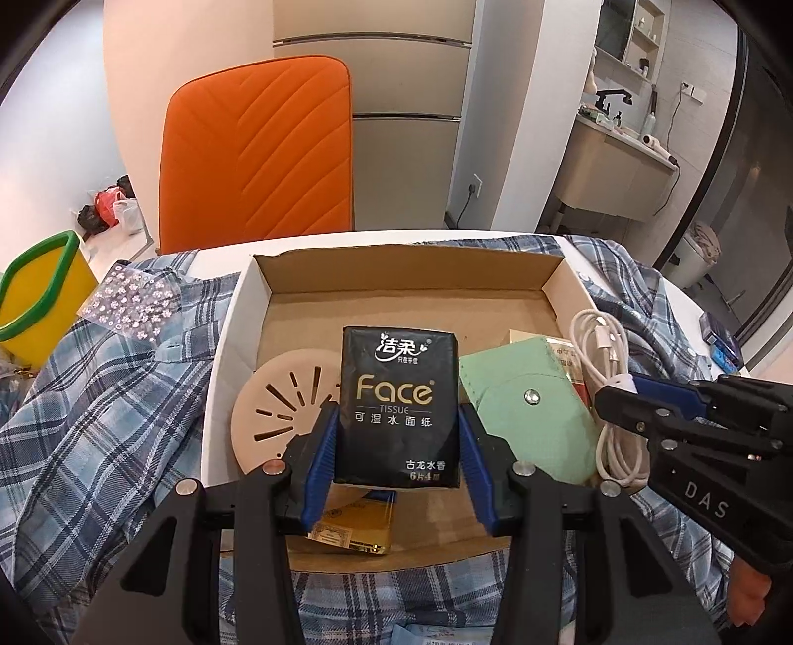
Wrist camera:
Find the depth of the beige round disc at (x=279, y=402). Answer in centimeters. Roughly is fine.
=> It's roughly 13 centimeters from the lens.
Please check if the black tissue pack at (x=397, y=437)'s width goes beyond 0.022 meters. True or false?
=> True.
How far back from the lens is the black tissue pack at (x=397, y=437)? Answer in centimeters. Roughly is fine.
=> That's 10 centimeters.
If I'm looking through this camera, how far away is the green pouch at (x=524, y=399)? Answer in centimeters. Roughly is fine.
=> Close to 15 centimeters.
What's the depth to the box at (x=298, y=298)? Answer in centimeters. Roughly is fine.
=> The camera is 21 centimeters from the box at (x=298, y=298).
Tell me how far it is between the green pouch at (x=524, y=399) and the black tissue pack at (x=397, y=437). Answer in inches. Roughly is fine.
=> Estimated: 3 inches.
